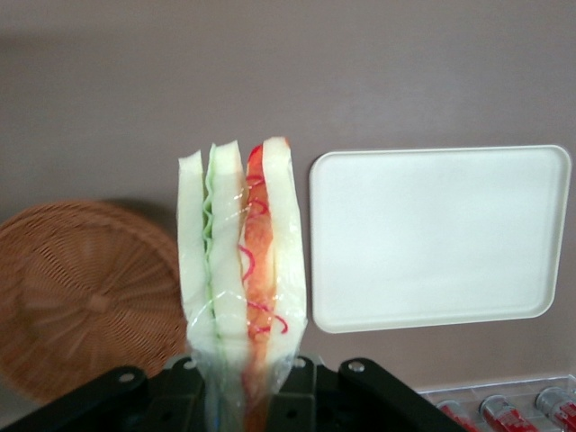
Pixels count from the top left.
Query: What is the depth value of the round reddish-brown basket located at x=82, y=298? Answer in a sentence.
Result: The range from the camera to the round reddish-brown basket located at x=82, y=298 is 48.0 centimetres.
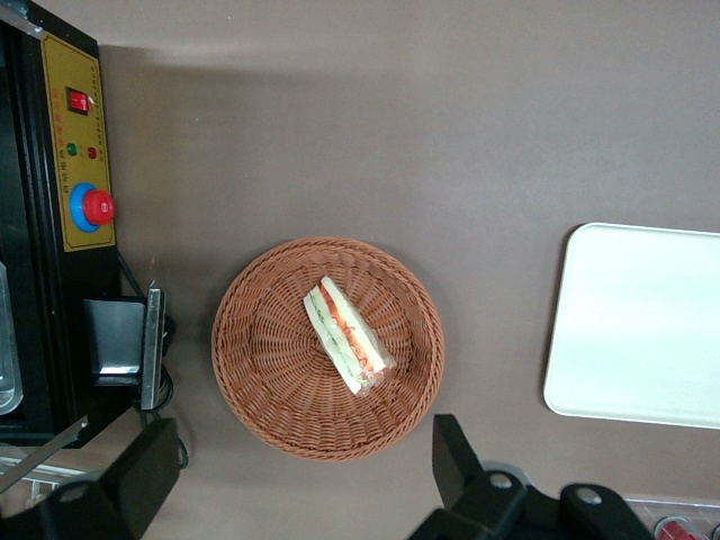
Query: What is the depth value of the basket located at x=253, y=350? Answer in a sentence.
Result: The range from the camera to the basket located at x=253, y=350 is 59.5 centimetres.
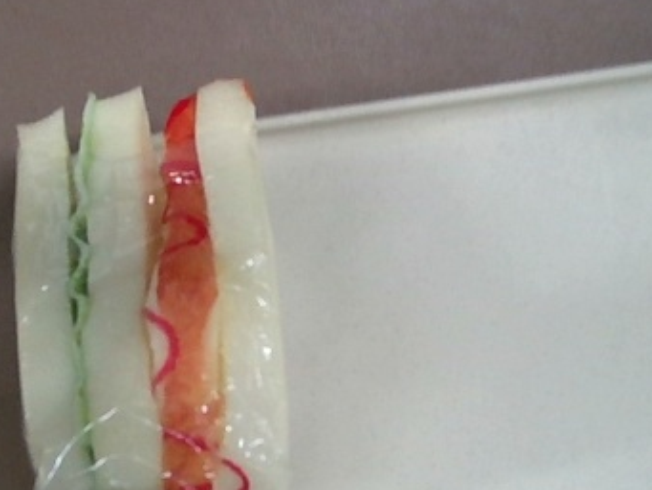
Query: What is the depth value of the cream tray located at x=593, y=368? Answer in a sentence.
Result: The range from the camera to the cream tray located at x=593, y=368 is 25.8 centimetres.
